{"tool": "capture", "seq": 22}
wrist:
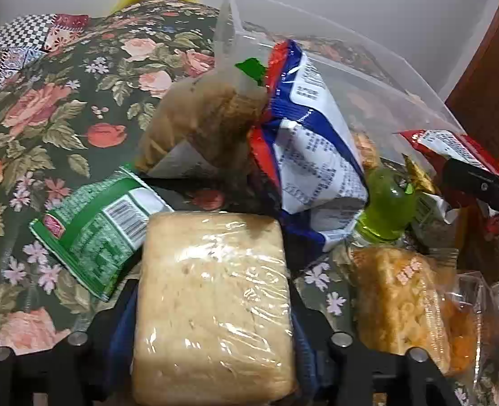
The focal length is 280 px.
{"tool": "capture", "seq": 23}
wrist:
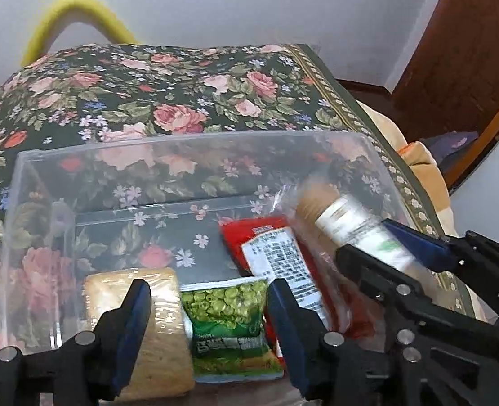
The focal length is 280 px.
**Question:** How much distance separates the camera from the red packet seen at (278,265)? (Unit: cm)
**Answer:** 18.0

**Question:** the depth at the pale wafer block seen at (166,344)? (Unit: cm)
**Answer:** 12.8

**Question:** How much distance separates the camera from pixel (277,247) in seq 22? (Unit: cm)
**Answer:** 10.7

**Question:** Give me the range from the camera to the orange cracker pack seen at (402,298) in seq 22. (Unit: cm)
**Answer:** 11.3

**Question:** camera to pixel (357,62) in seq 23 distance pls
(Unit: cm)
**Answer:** 166.1

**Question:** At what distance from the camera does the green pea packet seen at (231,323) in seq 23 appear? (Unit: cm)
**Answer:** 14.7

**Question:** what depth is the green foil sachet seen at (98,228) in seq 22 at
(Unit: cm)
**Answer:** 11.0

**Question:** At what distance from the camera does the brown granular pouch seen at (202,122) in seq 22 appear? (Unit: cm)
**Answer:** 13.1

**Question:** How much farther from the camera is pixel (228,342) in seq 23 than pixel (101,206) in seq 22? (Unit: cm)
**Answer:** 2.7

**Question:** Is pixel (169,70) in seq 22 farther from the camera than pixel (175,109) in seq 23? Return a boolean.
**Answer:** False

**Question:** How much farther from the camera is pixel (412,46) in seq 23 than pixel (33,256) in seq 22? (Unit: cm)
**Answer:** 145.9

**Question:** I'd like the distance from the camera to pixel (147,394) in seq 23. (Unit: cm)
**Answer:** 11.1

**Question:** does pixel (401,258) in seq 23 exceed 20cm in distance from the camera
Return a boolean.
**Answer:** False

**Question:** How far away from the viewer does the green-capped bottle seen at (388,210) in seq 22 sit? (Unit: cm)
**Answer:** 16.0

